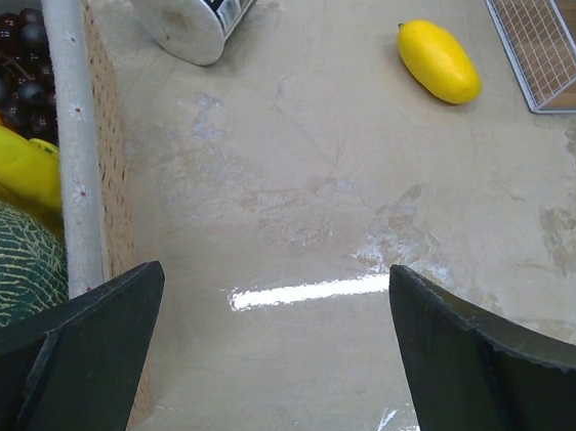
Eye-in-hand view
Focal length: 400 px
For the fingers to line up with the yellow fruit at <432, 53>, the hand should shift 164 millimeters to the right.
Measured against the claw, the green fruit at <13, 260> lies left.
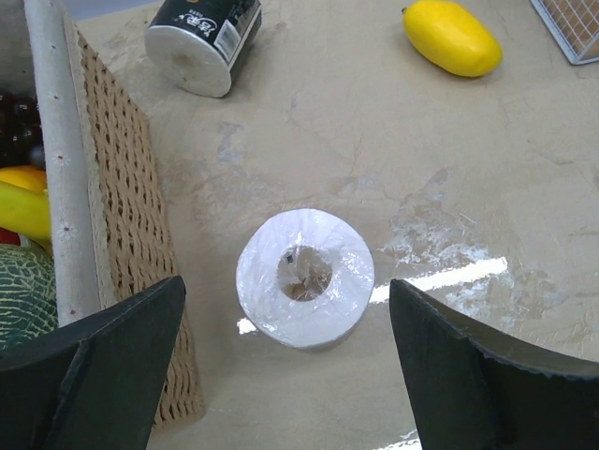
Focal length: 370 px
For the fingers to line up with the roll at <304, 278>, the hand should shift 8 millimeters to the right.
Measured against the claw, the fruit box at <110, 238> lies left.
